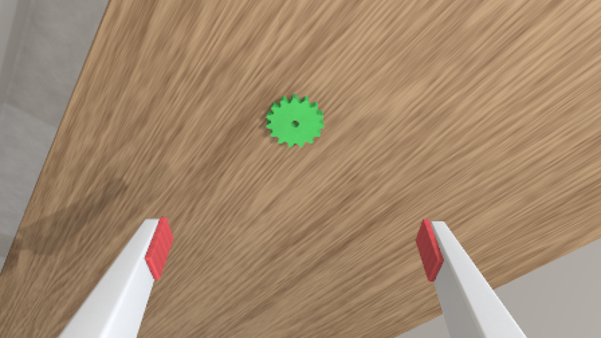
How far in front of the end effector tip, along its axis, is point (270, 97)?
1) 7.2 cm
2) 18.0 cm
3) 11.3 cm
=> 2
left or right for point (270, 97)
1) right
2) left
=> 2
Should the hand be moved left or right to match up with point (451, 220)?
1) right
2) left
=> 1
